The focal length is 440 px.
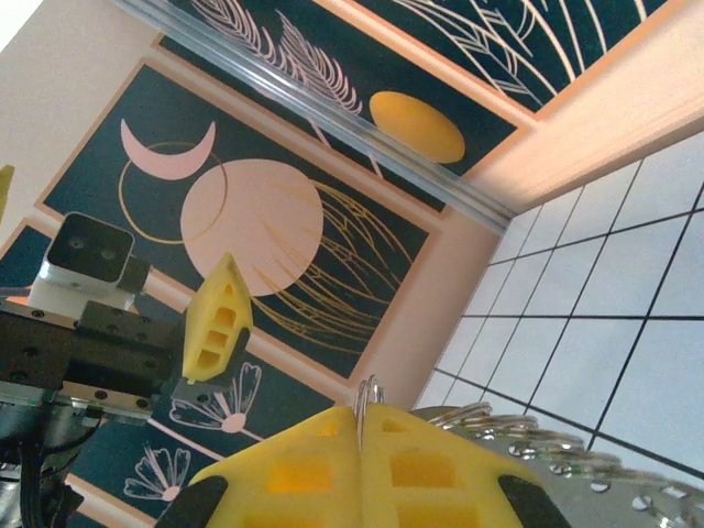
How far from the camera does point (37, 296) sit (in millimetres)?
252

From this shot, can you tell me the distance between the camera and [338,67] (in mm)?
678

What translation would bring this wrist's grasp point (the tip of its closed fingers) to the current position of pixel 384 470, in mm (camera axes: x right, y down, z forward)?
(3, -4, -28)

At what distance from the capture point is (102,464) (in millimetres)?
709

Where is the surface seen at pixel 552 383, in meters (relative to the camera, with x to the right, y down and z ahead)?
(0.191, 0.109, 0.411)

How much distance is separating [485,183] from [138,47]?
2.214 ft

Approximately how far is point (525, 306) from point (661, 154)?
21.9 centimetres

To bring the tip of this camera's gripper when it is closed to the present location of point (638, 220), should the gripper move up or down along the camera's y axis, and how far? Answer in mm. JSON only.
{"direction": "up", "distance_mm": 82}

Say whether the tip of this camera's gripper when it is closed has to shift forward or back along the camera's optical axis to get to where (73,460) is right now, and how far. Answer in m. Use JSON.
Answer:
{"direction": "forward", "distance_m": 0.147}

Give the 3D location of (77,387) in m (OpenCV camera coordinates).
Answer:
(-0.133, 0.058, 0.209)

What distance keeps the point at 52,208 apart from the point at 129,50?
1.041 ft

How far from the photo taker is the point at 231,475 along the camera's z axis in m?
0.064

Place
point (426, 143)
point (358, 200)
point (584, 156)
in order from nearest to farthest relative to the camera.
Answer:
point (584, 156), point (426, 143), point (358, 200)

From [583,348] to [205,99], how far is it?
2.397 ft

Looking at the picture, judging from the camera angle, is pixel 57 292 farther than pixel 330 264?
No

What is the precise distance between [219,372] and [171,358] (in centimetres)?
4.5

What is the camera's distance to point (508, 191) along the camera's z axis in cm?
74.4

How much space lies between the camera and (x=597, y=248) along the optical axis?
46.3cm

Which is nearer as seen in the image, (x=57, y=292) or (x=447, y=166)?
(x=57, y=292)

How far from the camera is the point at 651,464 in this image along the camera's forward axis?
0.273 meters

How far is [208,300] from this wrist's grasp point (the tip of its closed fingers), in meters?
0.149

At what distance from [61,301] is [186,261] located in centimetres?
51.9

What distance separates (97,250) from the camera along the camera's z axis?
25.8cm

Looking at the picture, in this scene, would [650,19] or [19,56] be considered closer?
[650,19]

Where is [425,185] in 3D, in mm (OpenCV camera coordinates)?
(137, -155, 811)

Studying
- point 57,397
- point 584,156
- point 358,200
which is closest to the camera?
point 57,397

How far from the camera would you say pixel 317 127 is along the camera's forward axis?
2.655 feet
